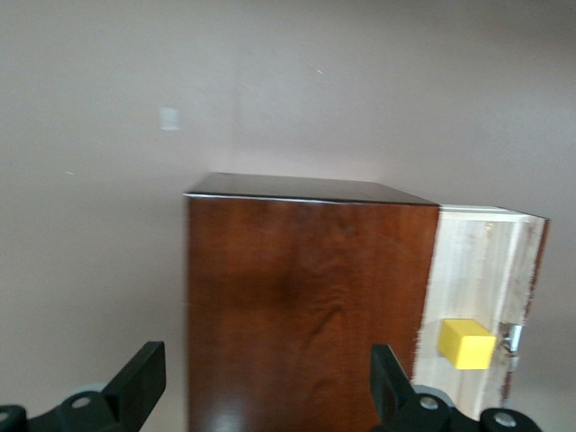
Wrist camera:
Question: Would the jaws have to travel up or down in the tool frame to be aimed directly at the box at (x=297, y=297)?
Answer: down

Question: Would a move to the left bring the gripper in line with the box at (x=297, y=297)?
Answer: no

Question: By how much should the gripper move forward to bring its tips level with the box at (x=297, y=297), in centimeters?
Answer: 19.4

